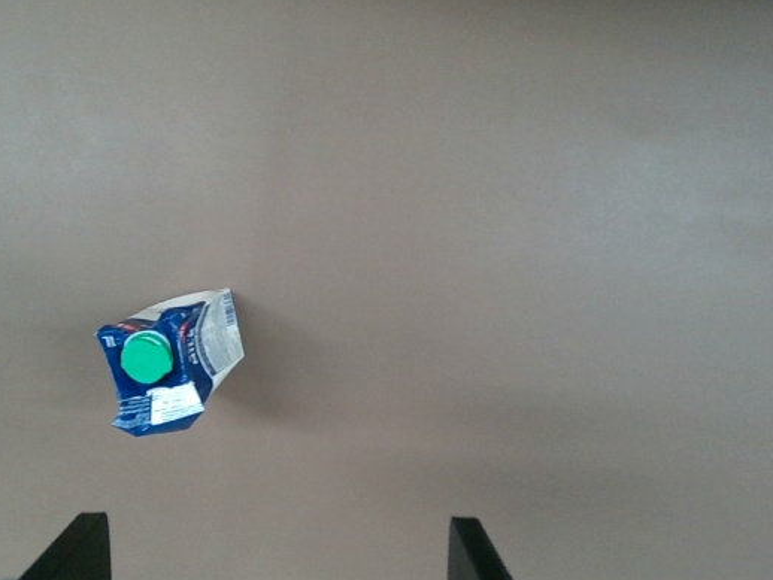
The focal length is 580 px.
how far ahead of the gripper tips is the milk at (163,364) along its axis
In centimetres, please. A rough figure will do. Format: JSON
Answer:
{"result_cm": 22}
How much should the hand move in the plane at right angles to the fingers to point right at the milk at (163,364)? In centimetres, please. A rough figure will do. Format: JSON Use signs: + is right and up.
Answer:
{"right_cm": -9, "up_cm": 1}
